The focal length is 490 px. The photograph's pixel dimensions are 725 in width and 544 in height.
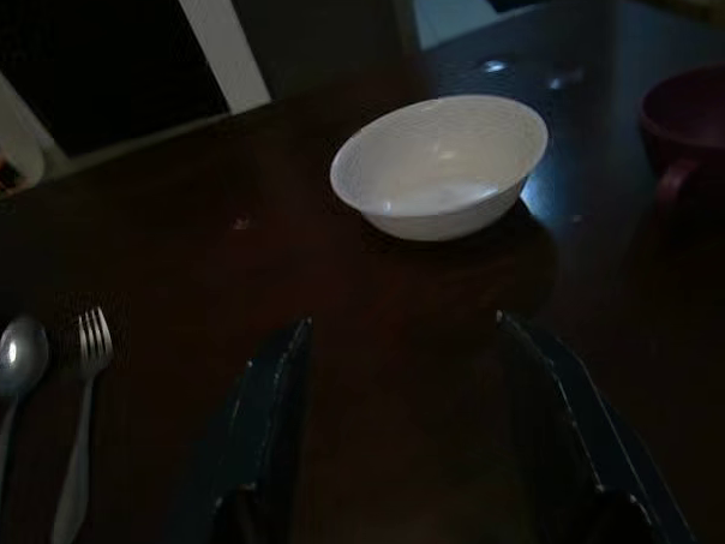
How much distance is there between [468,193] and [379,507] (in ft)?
0.763

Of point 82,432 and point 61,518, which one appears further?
point 82,432

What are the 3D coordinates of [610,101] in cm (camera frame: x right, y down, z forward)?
(21.3, -14.6, 41.9)

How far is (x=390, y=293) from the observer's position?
320mm

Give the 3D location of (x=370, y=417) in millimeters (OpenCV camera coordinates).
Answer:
(4, 77, 261)

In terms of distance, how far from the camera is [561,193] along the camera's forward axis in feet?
1.145

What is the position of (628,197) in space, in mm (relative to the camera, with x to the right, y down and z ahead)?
(179, -50, 329)

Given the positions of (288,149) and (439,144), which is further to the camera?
(288,149)

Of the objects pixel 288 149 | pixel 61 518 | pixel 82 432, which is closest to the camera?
pixel 61 518

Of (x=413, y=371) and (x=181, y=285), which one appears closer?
(x=413, y=371)

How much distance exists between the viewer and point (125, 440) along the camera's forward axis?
289mm

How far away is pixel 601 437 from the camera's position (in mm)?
70

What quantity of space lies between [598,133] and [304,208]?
0.805 ft

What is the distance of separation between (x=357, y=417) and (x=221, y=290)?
0.521ft

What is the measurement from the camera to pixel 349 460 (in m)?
0.247

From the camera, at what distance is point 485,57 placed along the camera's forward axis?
548 mm

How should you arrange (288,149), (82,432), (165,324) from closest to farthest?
(82,432) → (165,324) → (288,149)

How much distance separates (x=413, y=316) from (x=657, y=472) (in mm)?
233

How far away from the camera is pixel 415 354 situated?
28.2cm

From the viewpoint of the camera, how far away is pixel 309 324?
0.321 ft

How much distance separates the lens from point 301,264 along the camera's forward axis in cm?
36.4

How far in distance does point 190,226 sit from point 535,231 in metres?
0.294

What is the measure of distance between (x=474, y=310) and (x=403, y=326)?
0.142 feet
